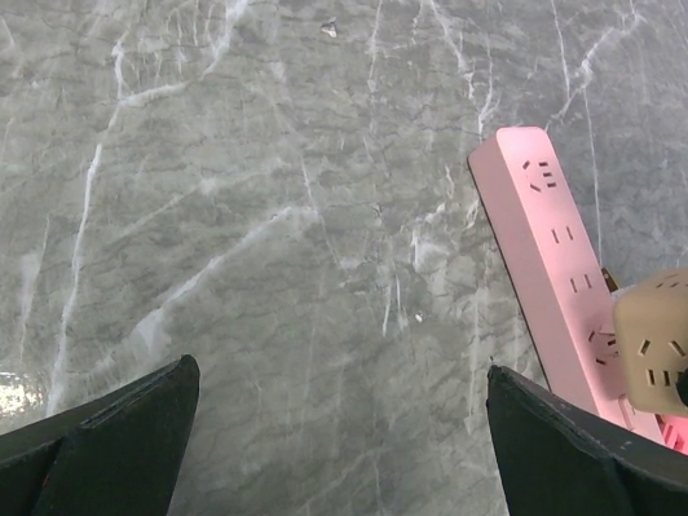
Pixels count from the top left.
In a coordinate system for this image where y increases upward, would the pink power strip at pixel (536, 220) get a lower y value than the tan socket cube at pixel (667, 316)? no
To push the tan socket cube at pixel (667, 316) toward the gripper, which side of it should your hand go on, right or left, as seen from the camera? right
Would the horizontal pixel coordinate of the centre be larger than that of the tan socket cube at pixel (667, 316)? no
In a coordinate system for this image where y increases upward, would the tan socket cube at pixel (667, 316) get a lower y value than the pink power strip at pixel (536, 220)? yes
